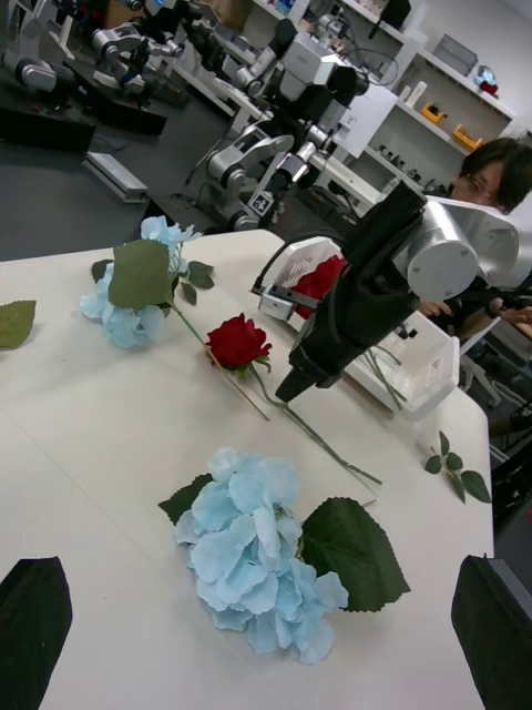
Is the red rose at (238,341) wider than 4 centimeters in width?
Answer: yes
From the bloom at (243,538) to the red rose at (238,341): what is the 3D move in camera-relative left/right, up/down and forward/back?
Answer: left 1.6 centimeters / up 16.2 centimeters / forward 22.8 centimeters
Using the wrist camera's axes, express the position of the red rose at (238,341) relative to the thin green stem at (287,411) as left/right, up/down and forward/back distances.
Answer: left 6.6 centimeters / up 9.6 centimeters / back 4.0 centimeters
